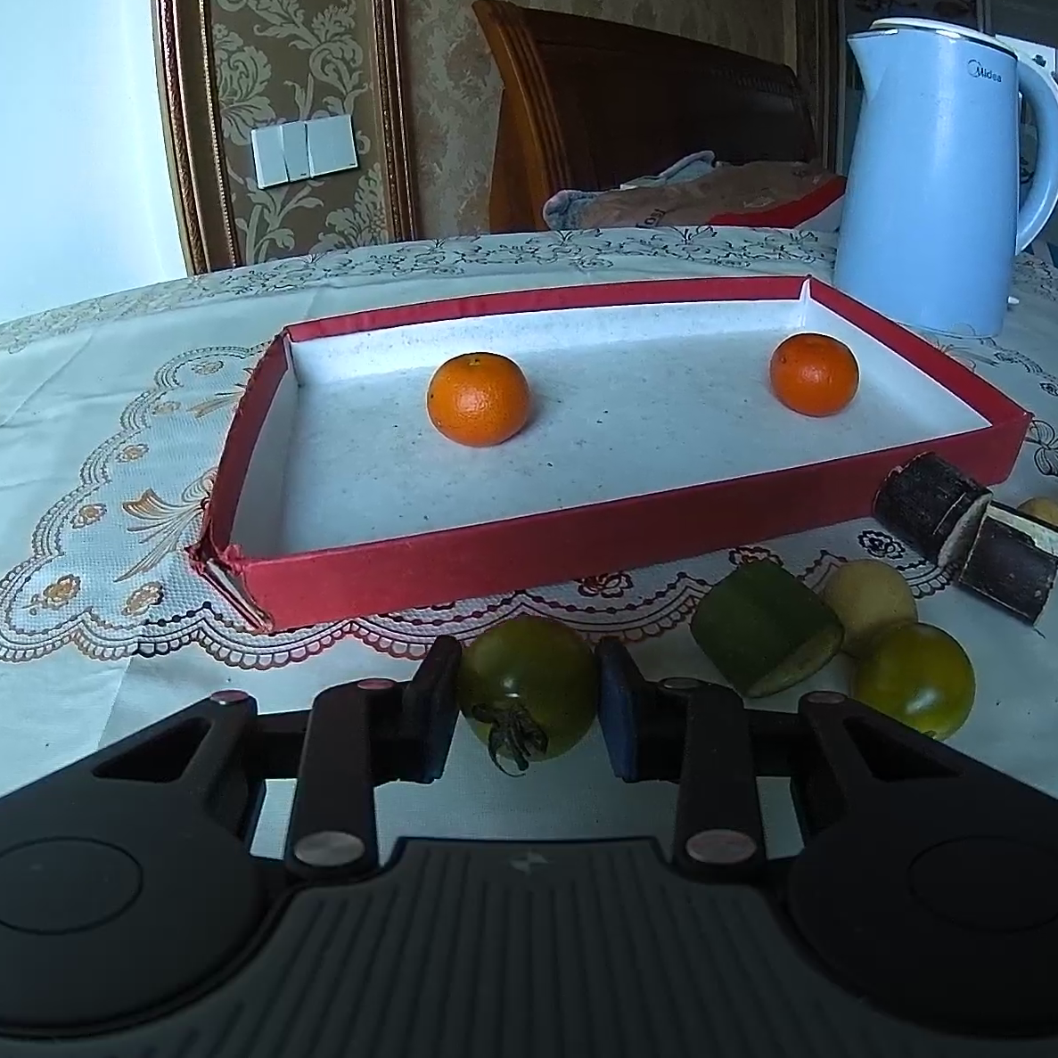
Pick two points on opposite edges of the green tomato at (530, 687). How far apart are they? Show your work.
Physical size ≈ 3.1 cm
Opposite edges: (498, 624), (564, 753)
Size in the image = sqrt((564 - 498)^2 + (753 - 624)^2) = 145 px
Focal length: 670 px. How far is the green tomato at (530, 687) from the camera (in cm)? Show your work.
Distance = focal length * physical size / size in the image = 670 * 3.1 / 145 = 14.3 cm
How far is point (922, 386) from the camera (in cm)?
29.8
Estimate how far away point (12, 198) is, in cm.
61.4
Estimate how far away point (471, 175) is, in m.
1.193
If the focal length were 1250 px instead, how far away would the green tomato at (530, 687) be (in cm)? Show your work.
Distance = focal length * physical size / size in the image = 1250 * 3.1 / 145 = 26.7 cm
